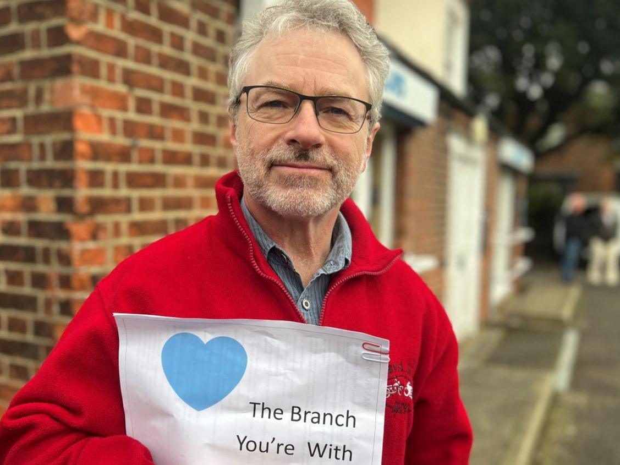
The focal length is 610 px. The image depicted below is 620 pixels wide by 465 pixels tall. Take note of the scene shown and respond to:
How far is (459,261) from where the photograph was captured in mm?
7423

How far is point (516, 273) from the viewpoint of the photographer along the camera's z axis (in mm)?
12189

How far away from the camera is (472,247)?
26.7 ft

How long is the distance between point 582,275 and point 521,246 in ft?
8.56

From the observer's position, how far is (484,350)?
7.66 m

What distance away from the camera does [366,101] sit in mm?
1485

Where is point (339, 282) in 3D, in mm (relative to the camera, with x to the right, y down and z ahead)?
(69, 117, 1431)

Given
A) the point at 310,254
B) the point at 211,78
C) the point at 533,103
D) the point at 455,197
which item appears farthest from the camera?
the point at 533,103

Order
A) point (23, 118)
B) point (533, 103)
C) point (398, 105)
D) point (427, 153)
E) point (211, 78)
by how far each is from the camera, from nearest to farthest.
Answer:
point (23, 118)
point (211, 78)
point (398, 105)
point (427, 153)
point (533, 103)

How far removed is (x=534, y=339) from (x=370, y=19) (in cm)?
533

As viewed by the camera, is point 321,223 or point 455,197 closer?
point 321,223

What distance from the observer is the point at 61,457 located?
117 cm

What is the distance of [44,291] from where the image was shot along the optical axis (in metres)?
2.16

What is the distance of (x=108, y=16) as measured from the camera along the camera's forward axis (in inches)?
84.4

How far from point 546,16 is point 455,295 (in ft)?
45.1

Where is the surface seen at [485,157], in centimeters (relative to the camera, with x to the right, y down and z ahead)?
(240, -103, 851)

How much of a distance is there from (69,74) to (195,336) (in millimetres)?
1251

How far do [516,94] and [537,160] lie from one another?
3.27 meters

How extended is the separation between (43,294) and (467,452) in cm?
153

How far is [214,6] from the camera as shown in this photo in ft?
8.86

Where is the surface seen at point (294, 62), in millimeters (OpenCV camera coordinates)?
(-37, -386, 1381)

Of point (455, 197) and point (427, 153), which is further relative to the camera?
point (455, 197)

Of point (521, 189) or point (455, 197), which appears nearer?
point (455, 197)
